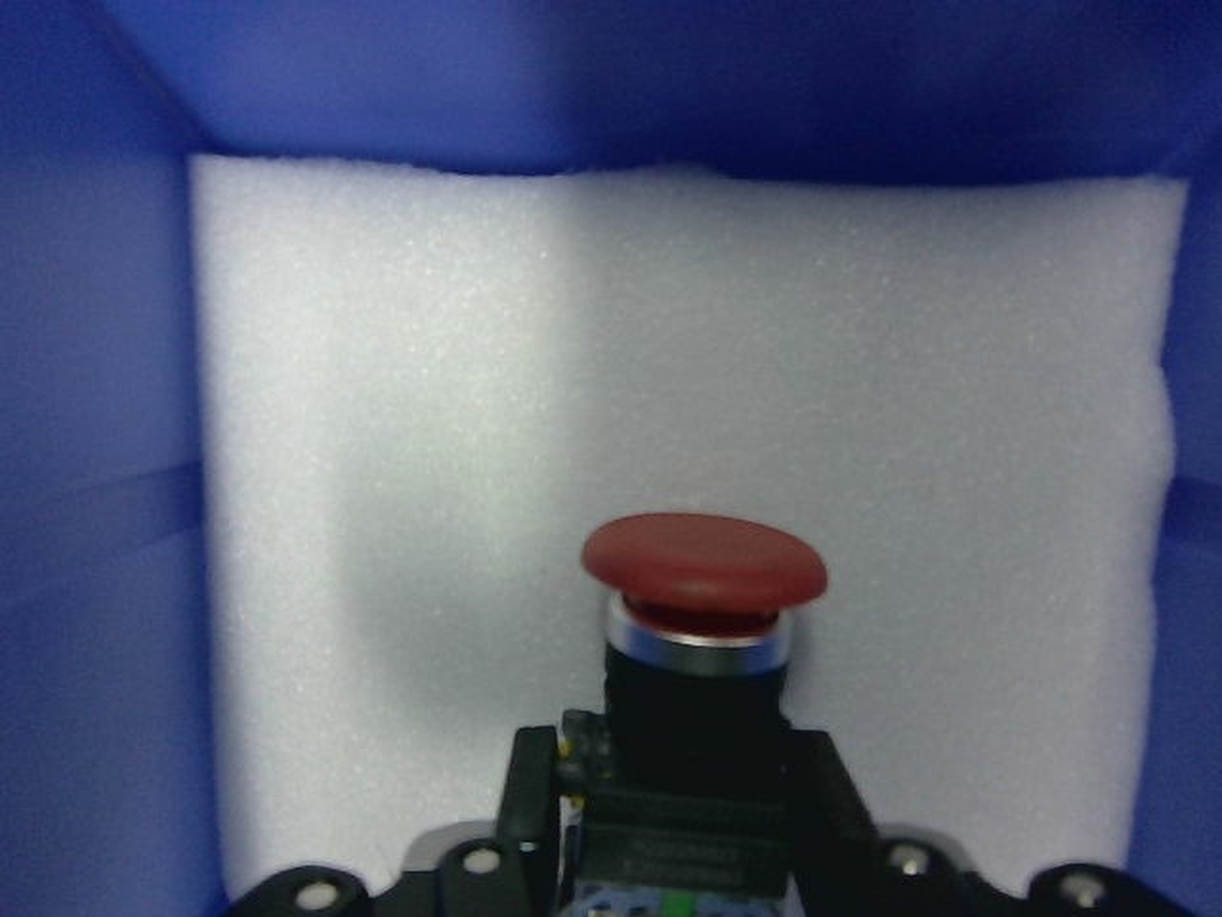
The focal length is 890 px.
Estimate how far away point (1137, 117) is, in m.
0.139
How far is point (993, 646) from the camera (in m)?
0.162
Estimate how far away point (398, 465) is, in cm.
15.8
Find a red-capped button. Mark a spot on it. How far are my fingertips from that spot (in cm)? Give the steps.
Where the fingertips would meet: at (684, 779), depth ≈ 16.0 cm
Red-capped button: at (690, 562), depth ≈ 13.1 cm
Forward = object depth − fingertip depth = 13.1 − 16.0 = -2.9 cm
Right of the fingertips ≈ -0.1 cm
Down from the fingertips ≈ -4.3 cm
Distance = √(forward² + right² + down²) = √((-2.9)² + (-0.1)² + (-4.3)²) = 5.2 cm
